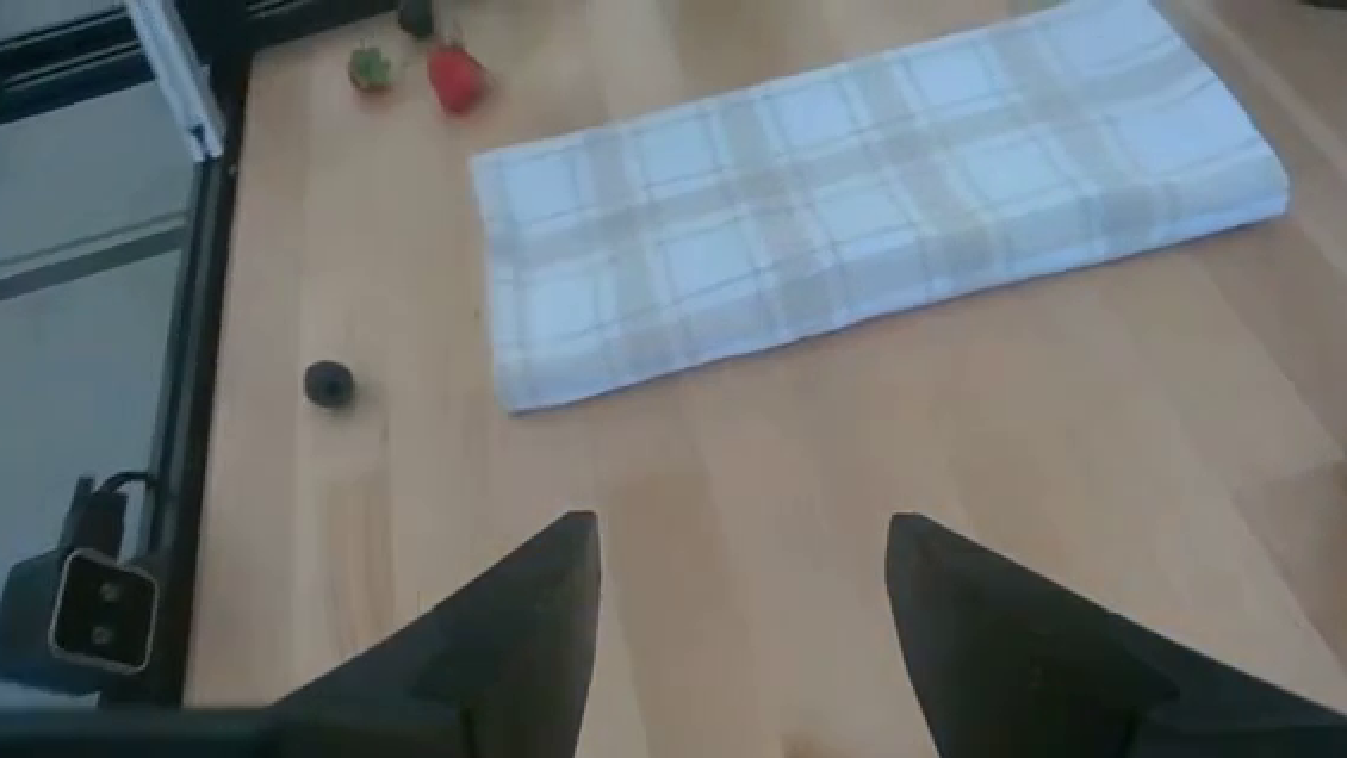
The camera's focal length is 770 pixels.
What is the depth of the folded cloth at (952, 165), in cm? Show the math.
Real size ≈ 35.9 cm
Edges: (488, 287), (1230, 93)
Apparent size = √((1230 − 488)² + (287 − 93)²) = 767 px
Distance = focal length × real size / apparent size = 770 × 35.9 / 767 = 36.0 cm
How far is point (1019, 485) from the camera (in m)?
0.31
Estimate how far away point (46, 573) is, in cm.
29.2
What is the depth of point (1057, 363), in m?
0.33
